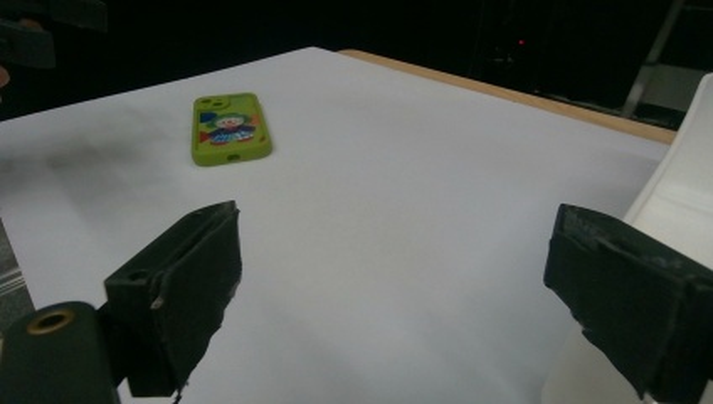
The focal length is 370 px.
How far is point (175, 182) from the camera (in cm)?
32.6
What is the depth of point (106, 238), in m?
0.270
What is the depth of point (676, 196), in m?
0.293
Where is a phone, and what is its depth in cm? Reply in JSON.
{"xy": [231, 133], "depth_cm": 37.4}
